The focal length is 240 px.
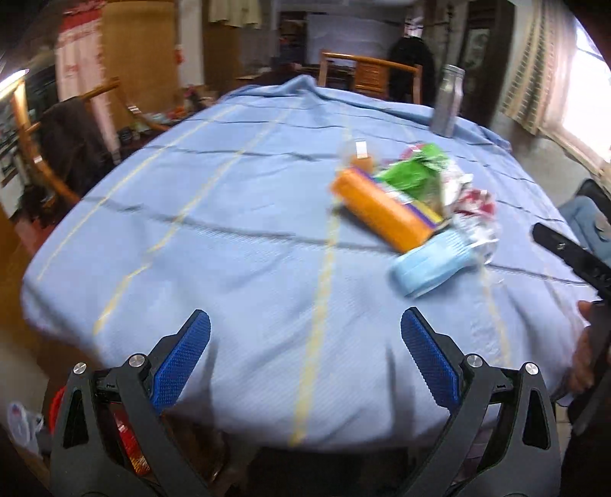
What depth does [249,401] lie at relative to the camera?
0.341 feet

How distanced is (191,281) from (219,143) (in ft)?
0.948

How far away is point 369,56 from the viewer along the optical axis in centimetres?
355.9

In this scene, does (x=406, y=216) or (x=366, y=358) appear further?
(x=406, y=216)

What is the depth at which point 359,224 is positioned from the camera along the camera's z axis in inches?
8.83

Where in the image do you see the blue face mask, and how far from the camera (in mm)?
(432, 264), 156 mm

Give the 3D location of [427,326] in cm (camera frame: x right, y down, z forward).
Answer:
(5.2, 3.5, 8.7)

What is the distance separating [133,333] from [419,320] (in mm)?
174

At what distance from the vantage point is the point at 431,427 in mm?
91

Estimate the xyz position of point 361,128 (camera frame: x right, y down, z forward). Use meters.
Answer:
(0.121, -0.253, 0.457)

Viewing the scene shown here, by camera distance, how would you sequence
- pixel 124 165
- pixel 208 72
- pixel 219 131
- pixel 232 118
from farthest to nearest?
1. pixel 208 72
2. pixel 232 118
3. pixel 219 131
4. pixel 124 165

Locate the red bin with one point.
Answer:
(57,401)

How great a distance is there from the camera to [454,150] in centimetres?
43.5

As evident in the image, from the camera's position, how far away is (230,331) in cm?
13.3

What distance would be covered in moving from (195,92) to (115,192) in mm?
1695

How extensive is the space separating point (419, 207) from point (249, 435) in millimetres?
220

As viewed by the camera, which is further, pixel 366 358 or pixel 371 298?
pixel 371 298

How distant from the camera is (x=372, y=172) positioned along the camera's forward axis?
0.259 meters

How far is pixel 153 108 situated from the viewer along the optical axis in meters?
1.591
